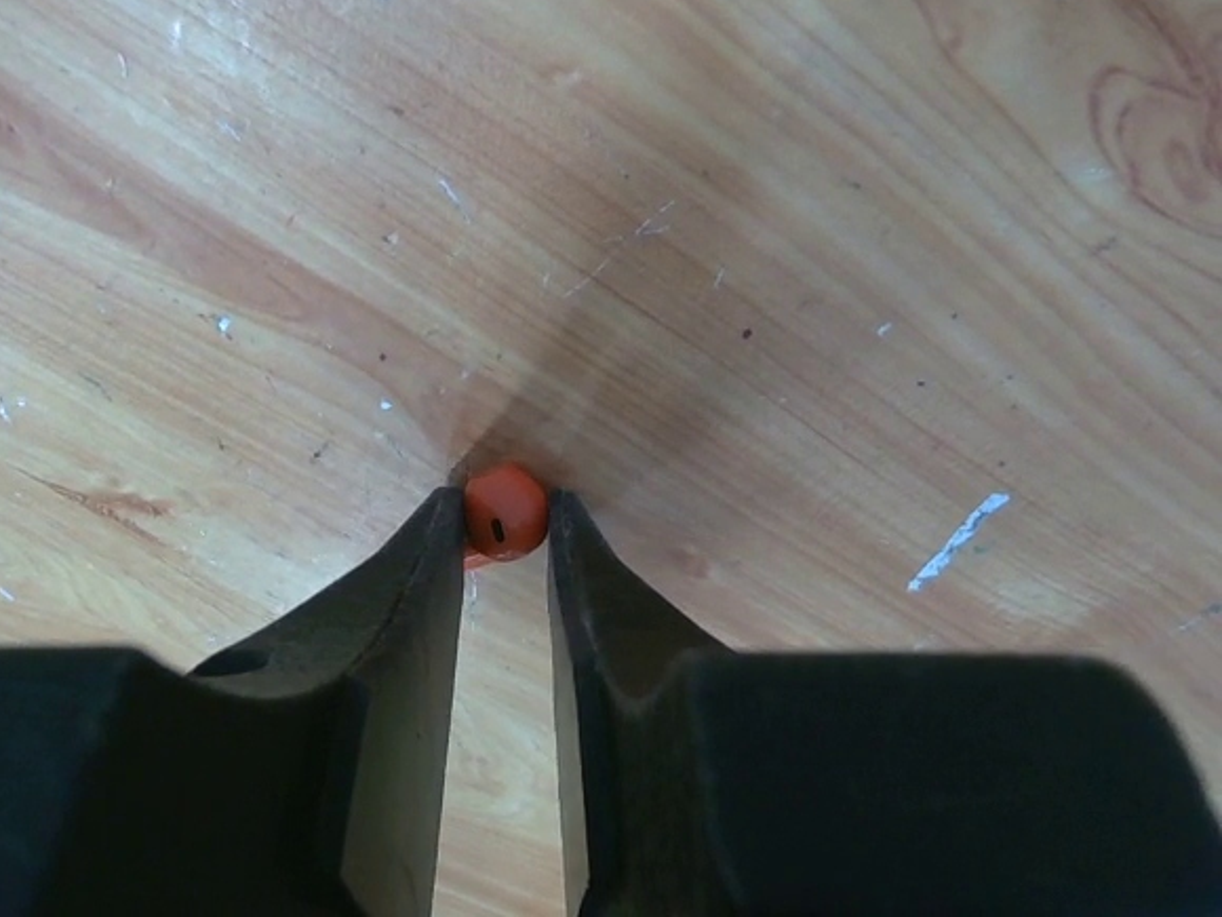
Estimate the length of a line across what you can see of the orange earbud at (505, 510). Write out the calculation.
Actual size ≈ 1.7 cm
Endpoints: (505, 464), (505, 559)
Size in the image = 559 - 464 = 95 px
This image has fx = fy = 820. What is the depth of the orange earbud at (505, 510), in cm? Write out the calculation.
Depth = focal length × actual size / size in the image = 820 × 1.7 / 95 = 14.7 cm
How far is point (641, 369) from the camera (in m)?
0.13
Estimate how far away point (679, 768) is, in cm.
3.7
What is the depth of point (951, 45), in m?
0.10
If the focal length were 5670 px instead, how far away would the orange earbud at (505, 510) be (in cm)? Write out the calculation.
Depth = focal length × actual size / size in the image = 5670 × 1.7 / 95 = 101.5 cm
